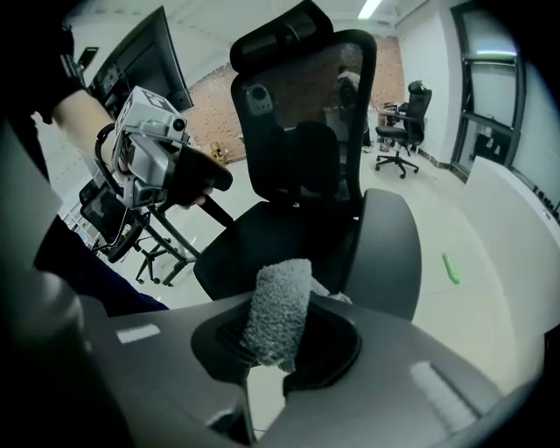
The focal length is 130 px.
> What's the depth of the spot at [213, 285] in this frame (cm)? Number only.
38.1
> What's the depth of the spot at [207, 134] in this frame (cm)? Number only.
307.2
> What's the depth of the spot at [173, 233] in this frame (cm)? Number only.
76.4
